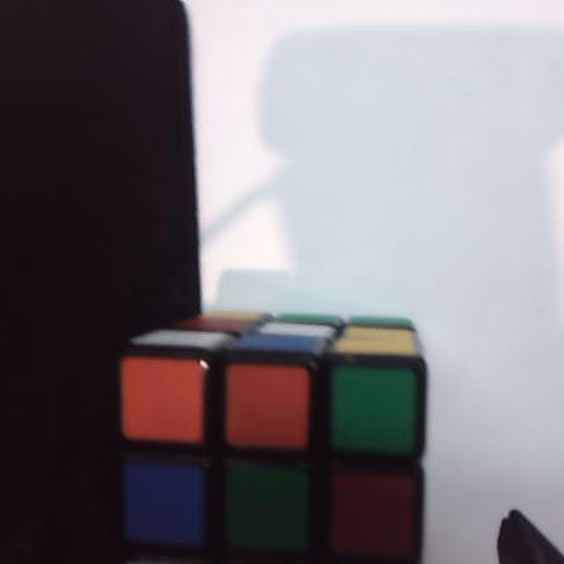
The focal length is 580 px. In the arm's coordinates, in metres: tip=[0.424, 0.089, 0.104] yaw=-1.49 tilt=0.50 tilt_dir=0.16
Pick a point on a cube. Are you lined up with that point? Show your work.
Cube: at (376, 505)
Going straight down, the gripper lands at: (295, 508)
Gap right in the picture: about 0.014 m
Gap up in the picture: about 0.002 m
Picture right, in the arm's axes = (cos(yaw), sin(yaw)) = (cos(-1.49), sin(-1.49)) = (0.081, -0.997)
Picture up, in the arm's axes = (-sin(yaw), cos(yaw)) = (0.997, 0.081)
Move = gap right * picture right + gap up * picture up = 0.014 * (0.081, -0.997) + 0.002 * (0.997, 0.081) = (0.003, -0.014) m
Goal = tip + move = (0.424, 0.089) + (0.003, -0.014) = (0.427, 0.075) m
Distance to move = sqrt(0.003^2 + (-0.014)^2) = 0.014 m
Lined up (within 0.02 m)? 0.014 < 0.02, so yes
